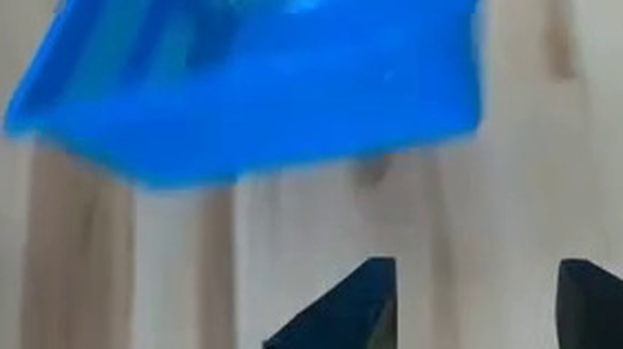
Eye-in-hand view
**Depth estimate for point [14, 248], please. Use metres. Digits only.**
0.33

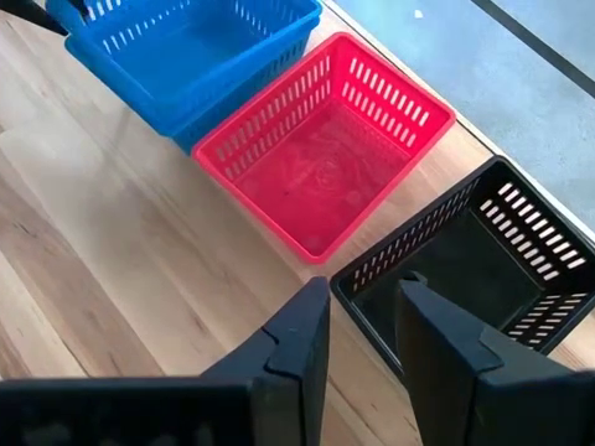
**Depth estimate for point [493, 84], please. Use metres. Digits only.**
1.42

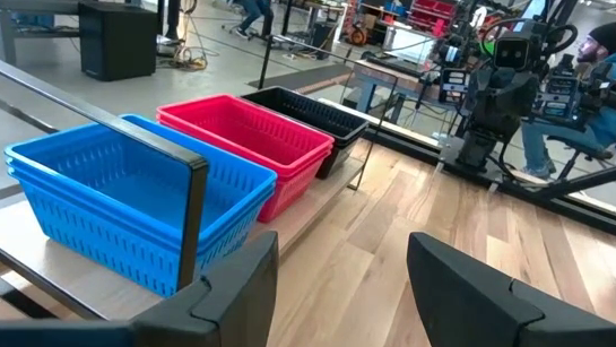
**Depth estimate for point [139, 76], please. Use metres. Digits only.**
3.70

